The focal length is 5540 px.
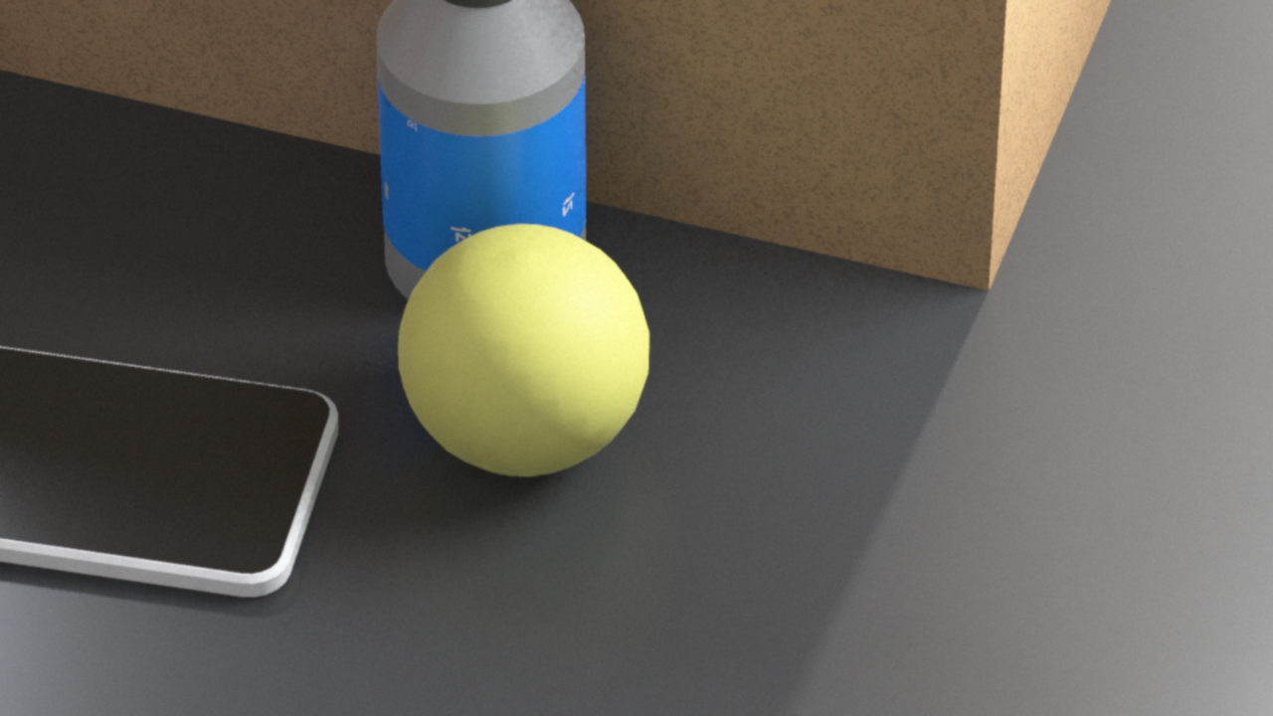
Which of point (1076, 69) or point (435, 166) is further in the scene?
point (1076, 69)

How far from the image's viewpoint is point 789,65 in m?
1.50

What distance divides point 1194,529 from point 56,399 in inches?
12.10

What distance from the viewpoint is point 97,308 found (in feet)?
5.02

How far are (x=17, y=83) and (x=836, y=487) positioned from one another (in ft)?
0.93

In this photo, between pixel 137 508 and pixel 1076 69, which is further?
pixel 1076 69

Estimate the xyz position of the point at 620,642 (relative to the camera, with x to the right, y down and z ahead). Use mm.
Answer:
(-4, 74, 1438)

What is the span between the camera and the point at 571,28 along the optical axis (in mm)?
1485

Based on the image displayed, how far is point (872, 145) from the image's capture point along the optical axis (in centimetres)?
151.3

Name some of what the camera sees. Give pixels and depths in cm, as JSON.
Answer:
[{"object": "ball", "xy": [523, 350], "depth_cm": 143.6}]

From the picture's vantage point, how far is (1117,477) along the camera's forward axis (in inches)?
58.35

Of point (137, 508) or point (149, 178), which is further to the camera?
point (149, 178)

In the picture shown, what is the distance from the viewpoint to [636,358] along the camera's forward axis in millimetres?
1454

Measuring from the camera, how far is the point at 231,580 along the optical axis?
4.739 ft

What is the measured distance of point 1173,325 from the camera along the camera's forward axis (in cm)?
152.5

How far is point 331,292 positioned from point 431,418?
92 millimetres

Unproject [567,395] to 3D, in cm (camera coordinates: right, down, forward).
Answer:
(-1.8, 1.0, 144.0)
